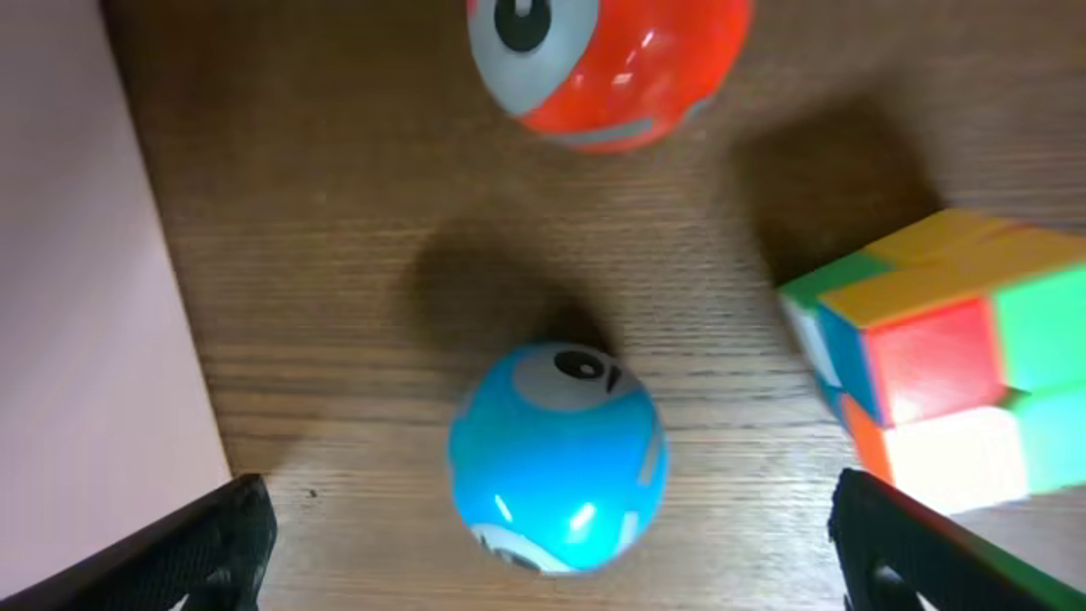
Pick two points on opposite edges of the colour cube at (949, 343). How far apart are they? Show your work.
Real size ≈ 7.3 cm
Endpoints: (921, 221), (986, 504)
Size in pixels = sqrt((986 - 921)^2 + (504 - 221)^2) = 290 px
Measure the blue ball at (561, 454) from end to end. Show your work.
Real size ≈ 5.7 cm
Endpoints: (478, 539), (637, 379)
Size in pixels = sqrt((637 - 478)^2 + (539 - 379)^2) = 226 px
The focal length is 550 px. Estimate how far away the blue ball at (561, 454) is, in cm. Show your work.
Depth = focal length * real size / size in pixels = 550 * 5.7 / 226 = 13.9 cm
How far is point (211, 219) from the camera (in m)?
0.179
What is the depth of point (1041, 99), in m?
0.143
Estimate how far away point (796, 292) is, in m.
0.152
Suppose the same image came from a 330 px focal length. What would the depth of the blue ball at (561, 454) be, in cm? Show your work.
Depth = focal length * real size / size in pixels = 330 * 5.7 / 226 = 8.3 cm
